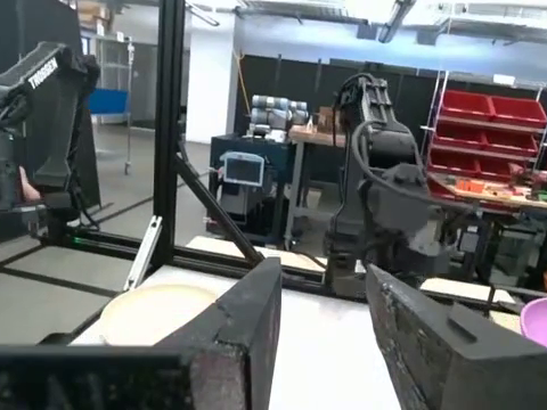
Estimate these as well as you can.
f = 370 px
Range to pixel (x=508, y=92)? Its depth is about 3669 mm.
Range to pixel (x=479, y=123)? Its depth is about 3572 mm.
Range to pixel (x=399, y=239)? Its depth is about 458 mm.
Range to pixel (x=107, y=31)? Its depth is about 4050 mm.
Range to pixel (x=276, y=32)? Its depth is about 4685 mm.
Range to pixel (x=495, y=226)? Its depth is about 2553 mm.
